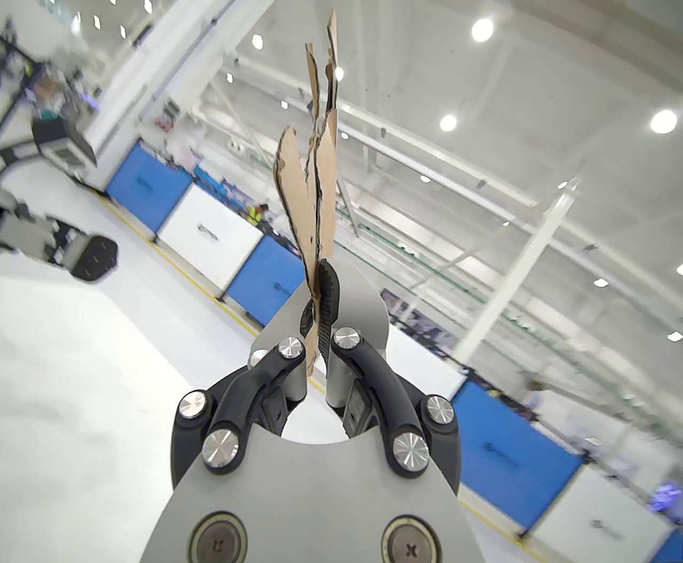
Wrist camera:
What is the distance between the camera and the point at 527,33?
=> 2.07 meters.
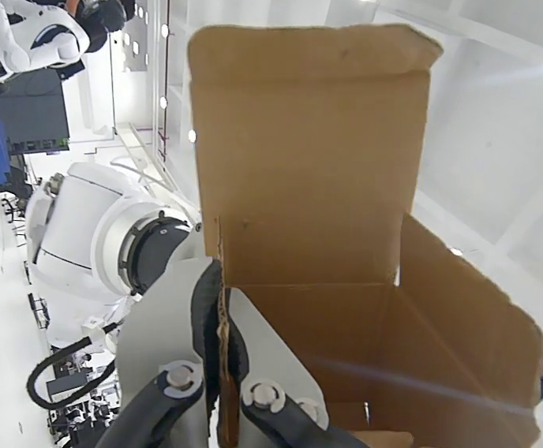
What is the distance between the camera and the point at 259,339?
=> 0.10 meters.
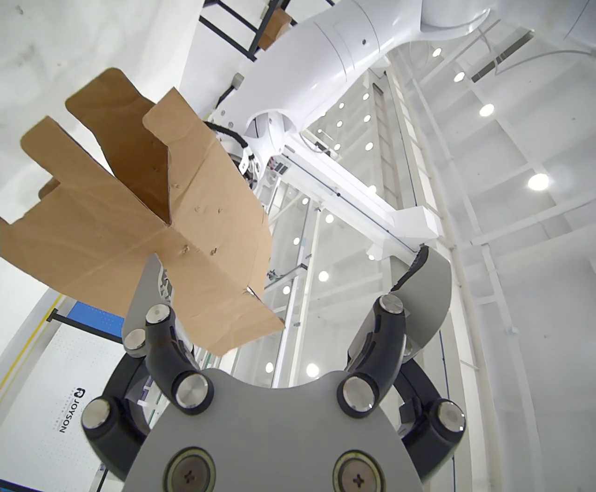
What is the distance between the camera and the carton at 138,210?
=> 0.12 meters.
